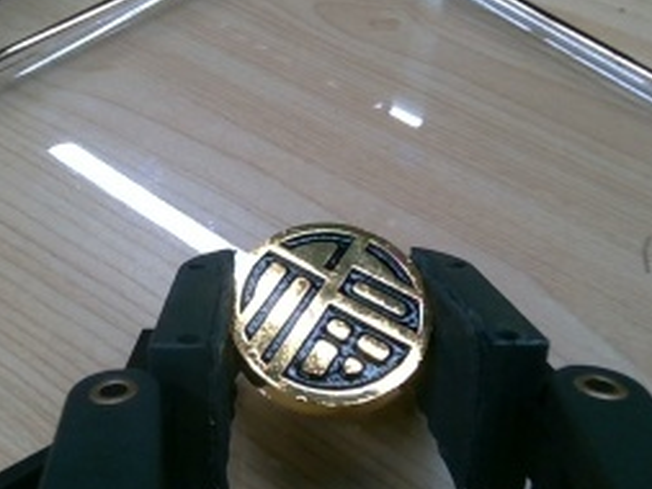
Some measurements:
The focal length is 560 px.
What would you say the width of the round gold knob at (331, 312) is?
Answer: Something like 28 millimetres.
